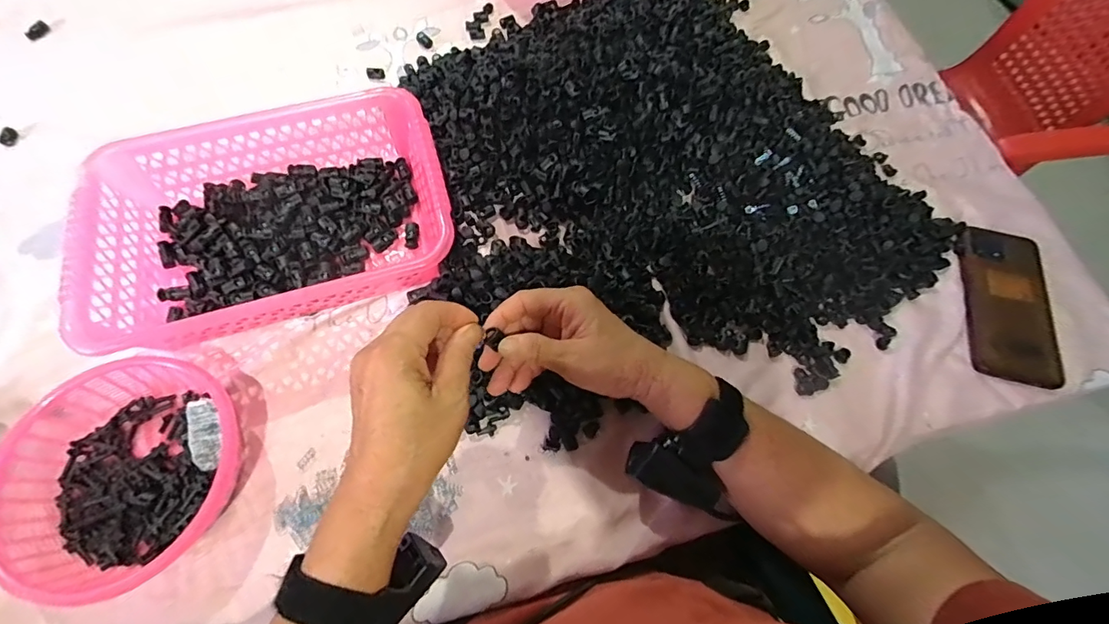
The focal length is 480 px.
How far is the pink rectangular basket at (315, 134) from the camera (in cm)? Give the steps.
Edges: (61, 264), (446, 187)
Actual size parallel to the image plane ≈ 37.5 cm
Size in the image = √((446 − 61)² + (264 − 187)²) = 393 px
Depth = focal length × actual size ÷ size in the image = 480 × 37.5 ÷ 393 = 45.8 cm
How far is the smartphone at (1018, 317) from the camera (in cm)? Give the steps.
Edges: (993, 230), (1022, 384)
Actual size parallel to the image plane ≈ 15.4 cm
Size in the image = √((1022 − 993)² + (384 − 230)²) = 157 px
Depth = focal length × actual size ÷ size in the image = 480 × 15.4 ÷ 157 = 47.1 cm
